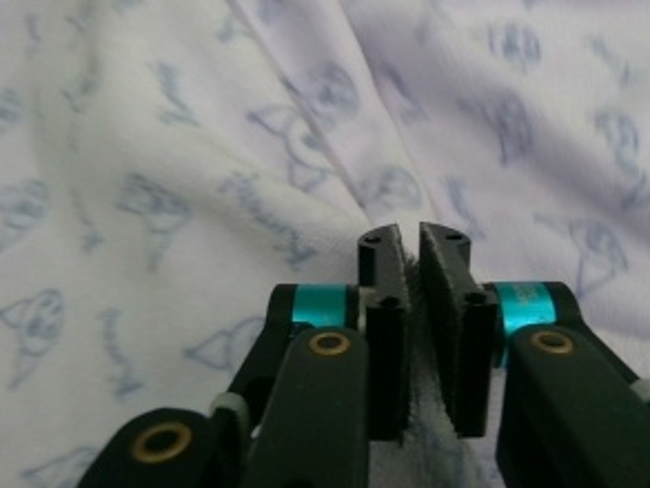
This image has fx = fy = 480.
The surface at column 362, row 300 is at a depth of 8 centimetres.
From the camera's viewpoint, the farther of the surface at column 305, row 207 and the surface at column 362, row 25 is the surface at column 362, row 25.
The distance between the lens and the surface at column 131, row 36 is 17 centimetres.
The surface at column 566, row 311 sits 8 centimetres from the camera.
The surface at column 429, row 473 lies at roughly 9 centimetres from the camera.
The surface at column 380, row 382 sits 8 centimetres from the camera.
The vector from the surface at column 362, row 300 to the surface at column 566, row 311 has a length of 3 centimetres.
